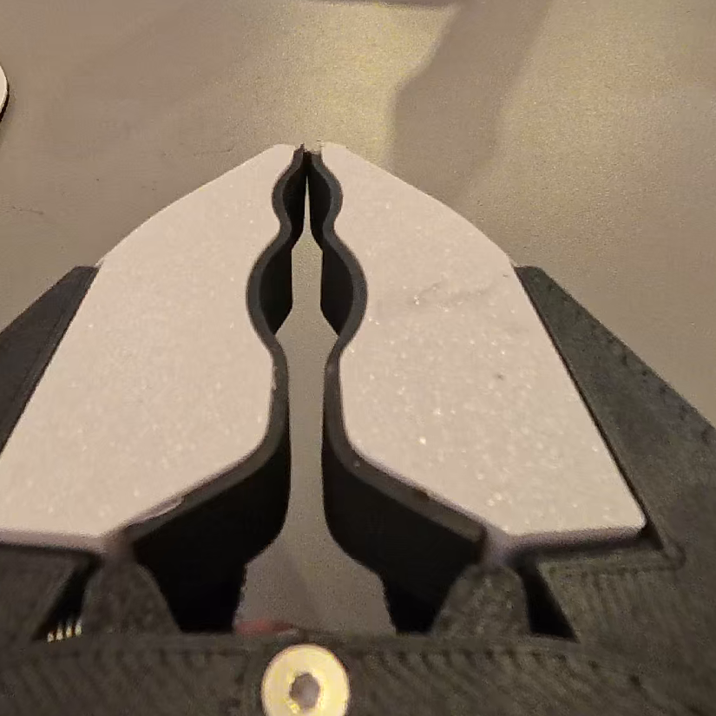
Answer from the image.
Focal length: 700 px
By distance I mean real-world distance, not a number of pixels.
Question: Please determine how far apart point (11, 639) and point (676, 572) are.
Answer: About 5.5 cm, straight-line.

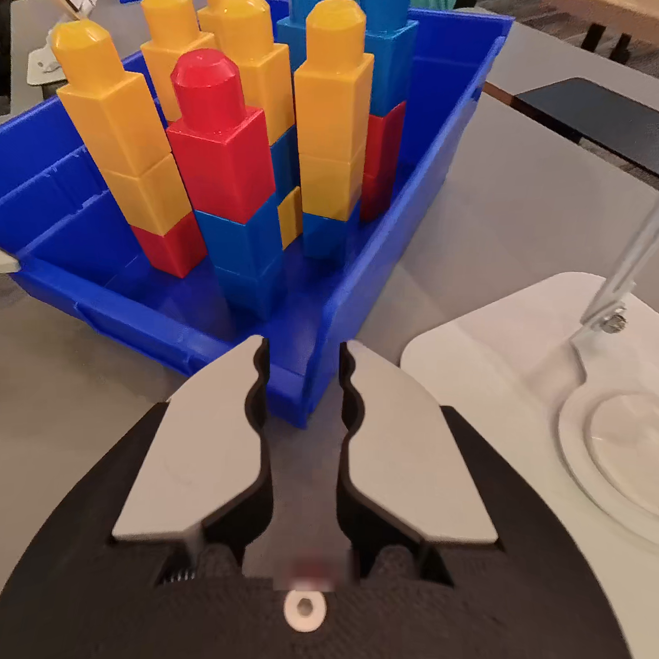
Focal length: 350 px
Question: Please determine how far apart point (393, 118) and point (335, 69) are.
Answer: About 7.9 cm, straight-line.

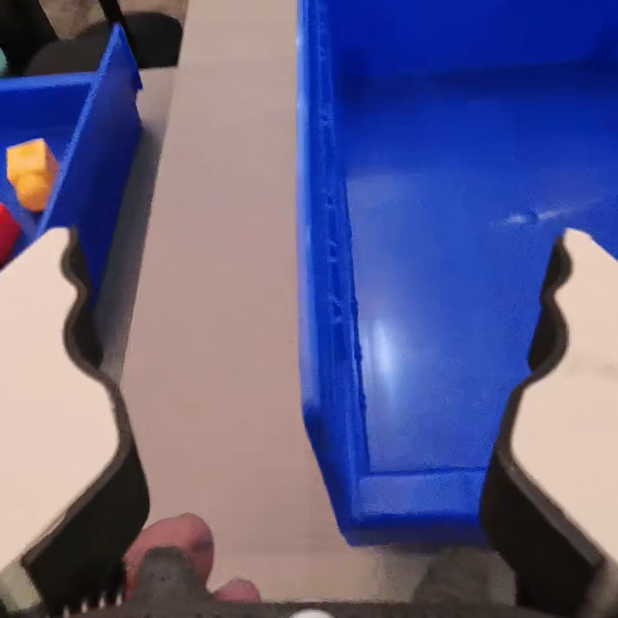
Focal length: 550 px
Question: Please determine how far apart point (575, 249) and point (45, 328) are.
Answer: About 9.9 cm, straight-line.

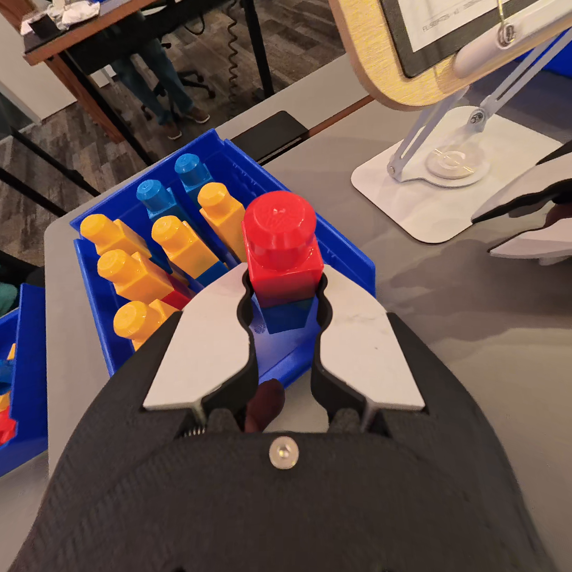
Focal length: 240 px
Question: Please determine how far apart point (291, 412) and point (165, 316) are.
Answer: About 15.4 cm, straight-line.

